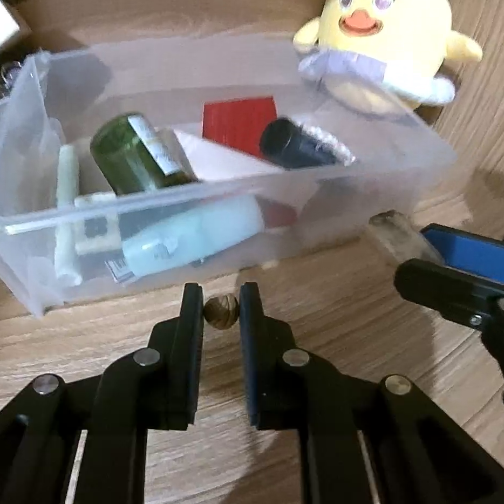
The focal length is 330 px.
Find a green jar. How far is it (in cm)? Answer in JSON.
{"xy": [137, 153], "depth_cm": 17.3}
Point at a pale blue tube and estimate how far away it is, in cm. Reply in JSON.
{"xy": [191, 234], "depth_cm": 14.5}
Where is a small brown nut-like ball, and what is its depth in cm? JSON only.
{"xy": [222, 312], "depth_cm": 12.0}
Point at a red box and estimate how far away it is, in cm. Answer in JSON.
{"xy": [239, 121], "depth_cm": 23.6}
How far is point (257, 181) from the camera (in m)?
0.132
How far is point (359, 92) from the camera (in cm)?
24.6
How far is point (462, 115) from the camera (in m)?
0.302
